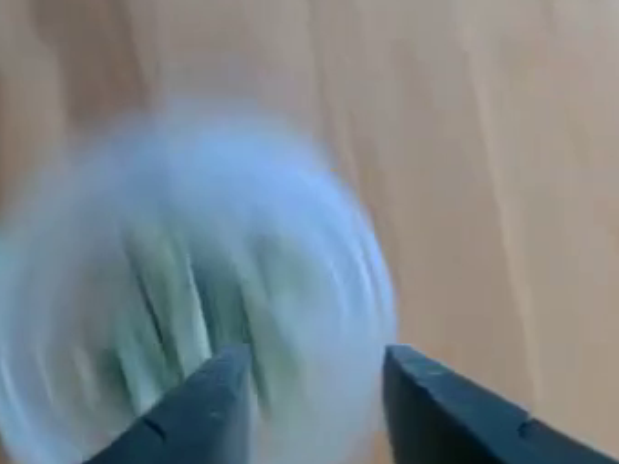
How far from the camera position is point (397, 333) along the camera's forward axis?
240 millimetres

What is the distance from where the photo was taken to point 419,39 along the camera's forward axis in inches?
10.77

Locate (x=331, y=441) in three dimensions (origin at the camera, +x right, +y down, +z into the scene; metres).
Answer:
(0.008, 0.081, 0.226)

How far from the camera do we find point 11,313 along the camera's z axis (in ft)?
0.727

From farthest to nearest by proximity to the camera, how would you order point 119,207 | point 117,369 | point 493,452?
1. point 119,207
2. point 117,369
3. point 493,452

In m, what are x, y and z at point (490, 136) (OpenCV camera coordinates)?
(0.077, -0.041, 0.266)

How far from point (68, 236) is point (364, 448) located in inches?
5.67

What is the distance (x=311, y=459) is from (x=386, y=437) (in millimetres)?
30

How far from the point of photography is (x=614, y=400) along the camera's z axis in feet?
0.801

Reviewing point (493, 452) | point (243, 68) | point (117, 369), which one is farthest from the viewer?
point (243, 68)

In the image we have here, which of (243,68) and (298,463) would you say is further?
(243,68)

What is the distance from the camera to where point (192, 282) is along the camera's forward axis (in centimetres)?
23.2

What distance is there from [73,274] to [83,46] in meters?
0.101

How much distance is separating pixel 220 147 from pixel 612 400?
0.190 metres

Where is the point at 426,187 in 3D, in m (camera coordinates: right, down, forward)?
(0.049, -0.019, 0.257)

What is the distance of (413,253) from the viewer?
24.9 centimetres

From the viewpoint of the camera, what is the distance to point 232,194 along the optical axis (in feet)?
0.801

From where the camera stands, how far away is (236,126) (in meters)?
0.253

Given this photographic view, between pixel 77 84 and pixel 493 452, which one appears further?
pixel 77 84

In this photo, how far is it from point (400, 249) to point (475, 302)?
0.037 meters

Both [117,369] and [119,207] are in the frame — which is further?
[119,207]

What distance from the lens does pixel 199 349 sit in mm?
224

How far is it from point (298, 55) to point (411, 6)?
0.189 ft
